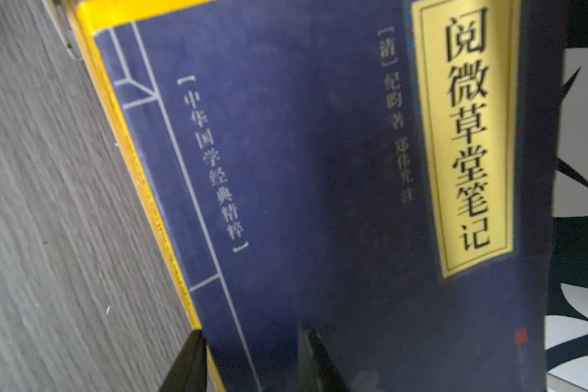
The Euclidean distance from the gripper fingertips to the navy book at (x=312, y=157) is six centimetres.
